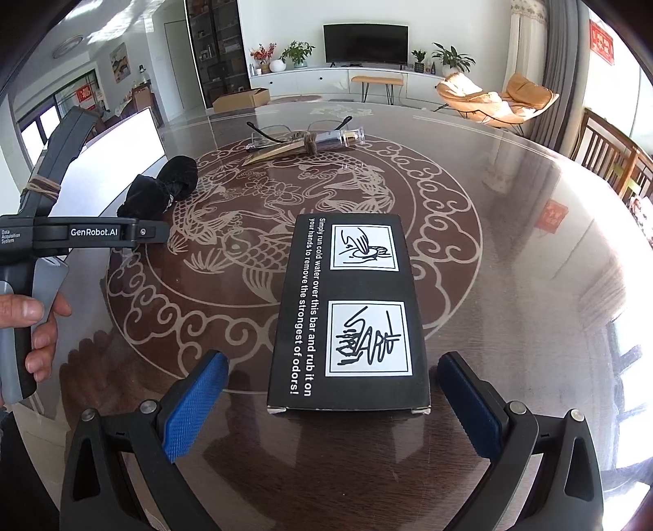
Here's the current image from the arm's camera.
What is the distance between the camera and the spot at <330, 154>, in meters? 0.25 m.
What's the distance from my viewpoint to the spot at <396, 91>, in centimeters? 194 cm.
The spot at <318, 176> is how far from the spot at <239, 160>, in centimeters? 12 cm.
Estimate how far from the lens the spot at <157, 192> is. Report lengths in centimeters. 17 cm.
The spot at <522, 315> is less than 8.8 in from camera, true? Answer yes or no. Yes.
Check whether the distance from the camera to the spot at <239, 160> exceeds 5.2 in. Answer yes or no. Yes.
